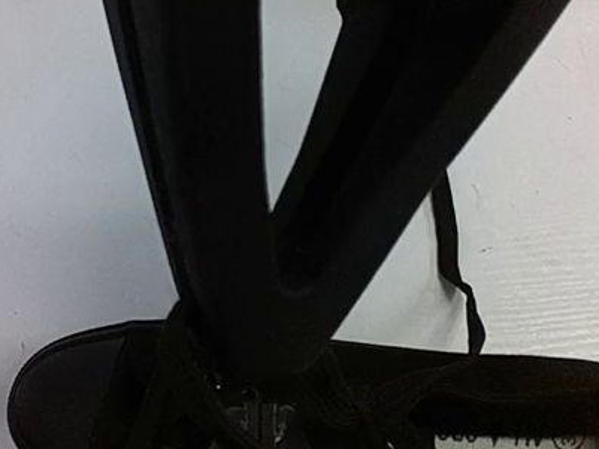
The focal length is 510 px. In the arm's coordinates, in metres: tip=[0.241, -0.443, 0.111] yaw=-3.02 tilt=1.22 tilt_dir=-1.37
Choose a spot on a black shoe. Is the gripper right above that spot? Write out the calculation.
Black shoe: at (130, 434)
Spot straight below the gripper: (266, 422)
Error right in the image ≈ -0.060 m
Error up in the image ≈ 0.012 m (measured in the arm's xy plane; from this camera angle, the point appears below the landing spot)
Image right, in the arm's axes = (cos(yaw), sin(yaw)) = (cos(-3.02), sin(-3.02)) = (-0.993, -0.121)
Image up, in the arm's axes = (-sin(yaw), cos(yaw)) = (0.121, -0.993)
Move = error right · image right + error up · image up = -0.060 · (-0.993, -0.121) + 0.012 · (0.121, -0.993) = (0.061, -0.005) m
New position = tip + move = (0.241, -0.443) + (0.061, -0.005) = (0.302, -0.448) m
Length of the move = √(0.061² + (-0.005)²) = 0.061 m
Lined up (within 0.02 m)? 0.061 ≥ 0.02, so no
